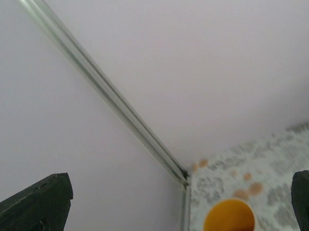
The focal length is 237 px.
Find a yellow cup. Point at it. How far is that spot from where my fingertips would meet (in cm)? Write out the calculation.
Where the fingertips would meet: at (179, 185), depth ≈ 9.5 cm
Yellow cup: at (230, 217), depth ≈ 39.3 cm
Forward = object depth − fingertip depth = 39.3 − 9.5 = 29.8 cm
Right of the fingertips ≈ 9.0 cm
Down from the fingertips ≈ 16.4 cm
Total distance = √(forward² + right² + down²) = √(29.8² + 9.0² + 16.4²) = 35.2 cm
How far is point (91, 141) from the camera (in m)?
0.45
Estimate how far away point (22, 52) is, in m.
0.40
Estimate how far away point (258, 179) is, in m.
0.52
